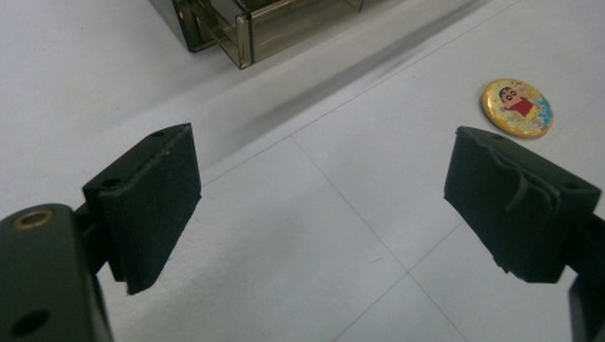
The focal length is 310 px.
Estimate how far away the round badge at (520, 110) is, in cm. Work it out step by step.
Actual span: about 4.3 cm
Edges: (485, 87), (548, 129)
Span in the image = sqrt((548 - 485)^2 + (129 - 87)^2) = 76 px
Depth = focal length * actual span / span in the image = 310 * 4.3 / 76 = 17.5 cm
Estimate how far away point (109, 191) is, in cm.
6.3
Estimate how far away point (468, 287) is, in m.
0.14
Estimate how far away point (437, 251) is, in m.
0.15
